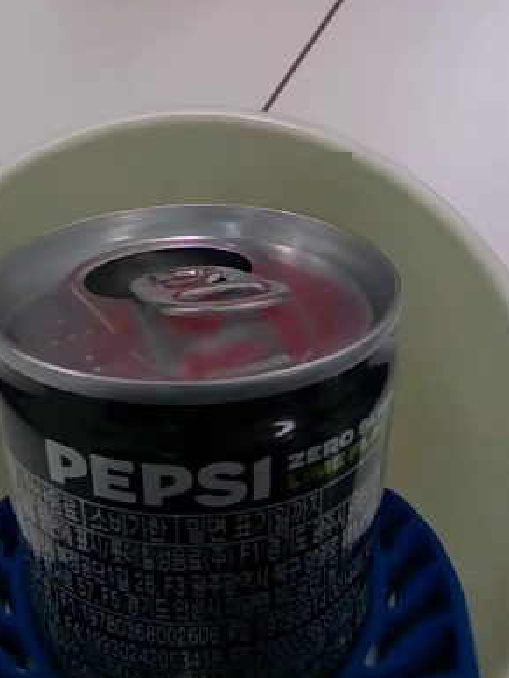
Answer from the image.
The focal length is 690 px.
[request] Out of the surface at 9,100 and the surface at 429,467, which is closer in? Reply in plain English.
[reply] Between the surface at 9,100 and the surface at 429,467, the one closer to the camera is the surface at 429,467.
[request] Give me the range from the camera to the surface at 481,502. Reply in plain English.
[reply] The surface at 481,502 is at a depth of 227 mm.
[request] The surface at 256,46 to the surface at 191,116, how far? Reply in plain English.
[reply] As the crow flies, the surface at 256,46 to the surface at 191,116 is 317 mm.
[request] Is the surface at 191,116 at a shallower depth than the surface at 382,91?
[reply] Yes
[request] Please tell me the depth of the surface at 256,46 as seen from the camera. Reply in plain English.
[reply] The surface at 256,46 appears at a camera distance of 505 mm.
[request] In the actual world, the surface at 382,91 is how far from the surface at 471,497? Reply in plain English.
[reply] Between the surface at 382,91 and the surface at 471,497, the distance is 355 mm.
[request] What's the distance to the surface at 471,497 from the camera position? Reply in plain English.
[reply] The distance from the camera to the surface at 471,497 is 235 mm.
